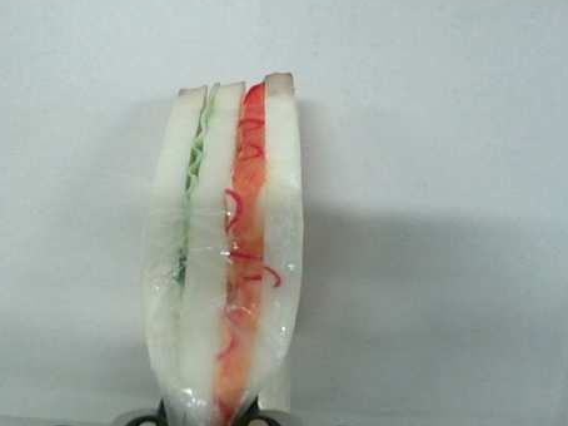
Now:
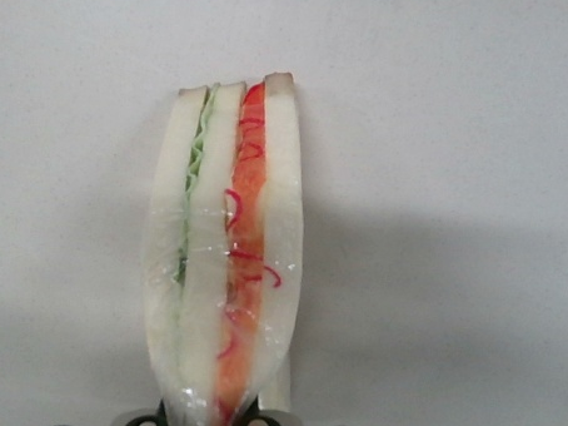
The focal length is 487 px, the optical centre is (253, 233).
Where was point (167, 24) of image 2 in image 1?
[165, 24]
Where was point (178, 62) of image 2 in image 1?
[177, 57]
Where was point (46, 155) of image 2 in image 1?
[63, 151]
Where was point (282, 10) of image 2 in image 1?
[268, 4]
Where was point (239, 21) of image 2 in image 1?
[230, 17]
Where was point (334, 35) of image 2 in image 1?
[316, 24]
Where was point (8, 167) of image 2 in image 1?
[28, 164]
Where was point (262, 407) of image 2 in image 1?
on the gripper
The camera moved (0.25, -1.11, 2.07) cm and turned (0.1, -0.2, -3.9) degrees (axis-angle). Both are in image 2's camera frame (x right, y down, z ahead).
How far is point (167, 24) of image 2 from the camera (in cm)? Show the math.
Same point in image 1: (165, 24)
Lens distortion: small
Without the rotation = (165, 24) rotated by (-0.1, 0.2, 3.9) degrees = (181, 20)
Shift in x = 181 - 167 = 14 px
Pixels from centre = 181 - 253 = -72 px
Depth = (focal length · move right - pixels from centre · move ahead) / shift = (487 · 0.25 - (-72) · 2.07) / 14 = (121.75 - (-149.04)) / 14 = 270.79 / 14 = 19.3 cm
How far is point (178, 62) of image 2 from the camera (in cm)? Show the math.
Same point in image 1: (177, 57)
Lens distortion: small
Without the rotation = (177, 57) rotated by (-0.1, 0.2, 3.9) degrees = (191, 53)
Shift in x = 191 - 178 = 13 px
Pixels from centre = 191 - 253 = -62 px
Depth = (focal length · move right - pixels from centre · move ahead) / shift = (487 · 0.25 - (-62) · 2.07) / 13 = (121.75 - (-128.34)) / 13 = 250.09 / 13 = 19.2 cm
